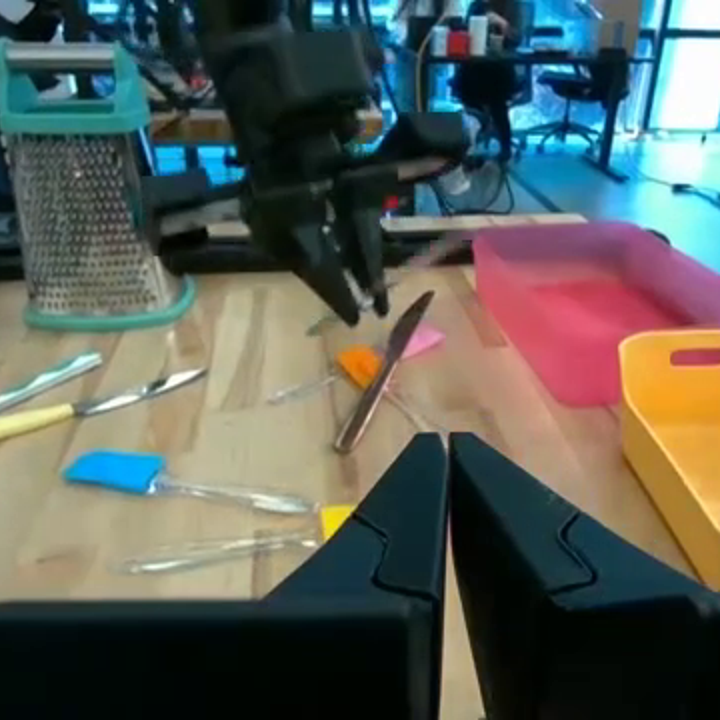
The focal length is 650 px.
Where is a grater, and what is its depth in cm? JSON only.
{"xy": [103, 287], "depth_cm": 60.6}
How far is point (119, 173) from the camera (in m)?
0.566
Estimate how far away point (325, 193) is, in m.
0.348
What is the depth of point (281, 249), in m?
0.353
